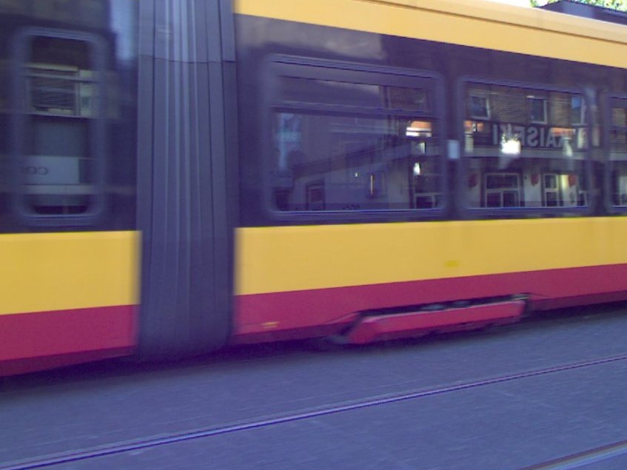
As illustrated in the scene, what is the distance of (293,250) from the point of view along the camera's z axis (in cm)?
600

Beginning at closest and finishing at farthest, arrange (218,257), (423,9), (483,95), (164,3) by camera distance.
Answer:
(164,3) < (218,257) < (423,9) < (483,95)

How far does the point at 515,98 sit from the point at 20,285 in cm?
745

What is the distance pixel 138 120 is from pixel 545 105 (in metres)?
7.03

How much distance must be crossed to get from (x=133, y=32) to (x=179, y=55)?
0.41m

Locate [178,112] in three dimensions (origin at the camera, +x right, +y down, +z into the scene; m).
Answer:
(-1.00, -0.88, 5.42)

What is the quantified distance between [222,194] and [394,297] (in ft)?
5.88

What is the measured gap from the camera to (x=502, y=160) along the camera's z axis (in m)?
7.08

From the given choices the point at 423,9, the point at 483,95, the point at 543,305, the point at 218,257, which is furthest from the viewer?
the point at 543,305

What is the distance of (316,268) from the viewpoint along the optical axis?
603 cm

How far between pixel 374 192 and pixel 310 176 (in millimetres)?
1129

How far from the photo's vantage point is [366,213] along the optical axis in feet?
20.4

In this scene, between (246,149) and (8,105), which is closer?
(246,149)

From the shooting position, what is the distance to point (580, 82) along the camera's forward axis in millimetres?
7618

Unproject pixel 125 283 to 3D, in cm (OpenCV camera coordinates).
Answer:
(-133, 32, 526)

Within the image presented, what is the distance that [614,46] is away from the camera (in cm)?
793

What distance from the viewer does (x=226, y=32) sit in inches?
223

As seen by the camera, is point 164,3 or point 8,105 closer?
point 164,3

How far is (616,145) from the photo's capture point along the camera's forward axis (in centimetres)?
798

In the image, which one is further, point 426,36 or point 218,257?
point 426,36

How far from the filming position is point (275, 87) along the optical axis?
5897 mm

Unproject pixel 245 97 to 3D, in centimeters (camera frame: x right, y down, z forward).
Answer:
(-54, -106, 578)

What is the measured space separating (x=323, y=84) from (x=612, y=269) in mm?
4093
